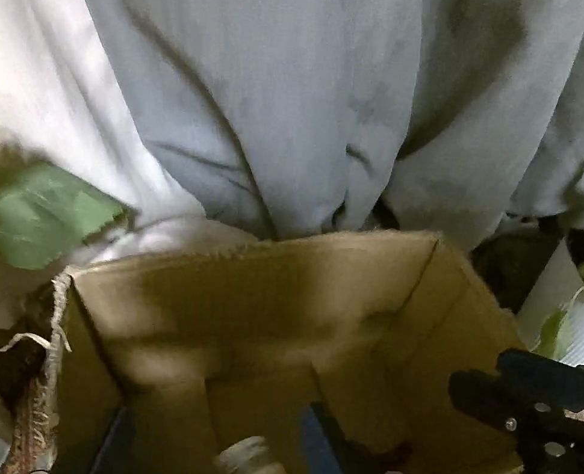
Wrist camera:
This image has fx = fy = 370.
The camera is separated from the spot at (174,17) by 17.5cm.
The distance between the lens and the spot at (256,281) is 21.0cm.
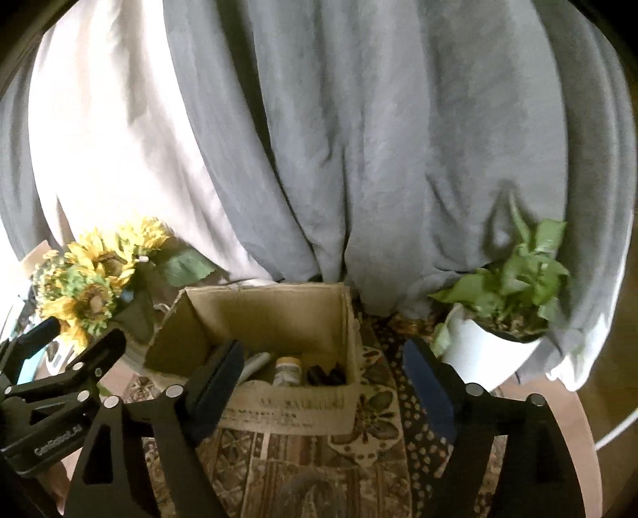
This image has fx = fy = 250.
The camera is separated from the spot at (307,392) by 19.3cm.
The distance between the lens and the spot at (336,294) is 31.8cm.
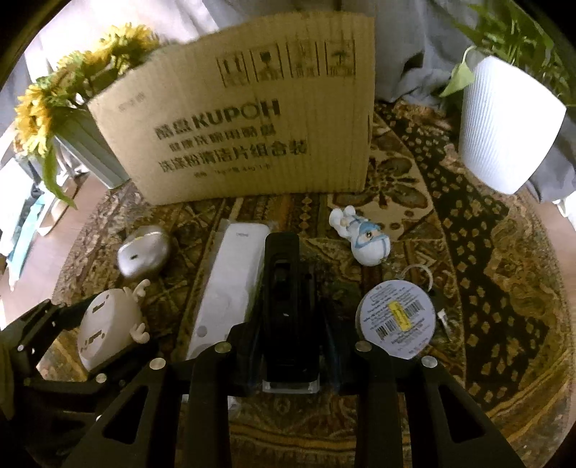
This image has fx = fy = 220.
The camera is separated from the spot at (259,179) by 18.4cm.
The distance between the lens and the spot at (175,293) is 16.1cm.
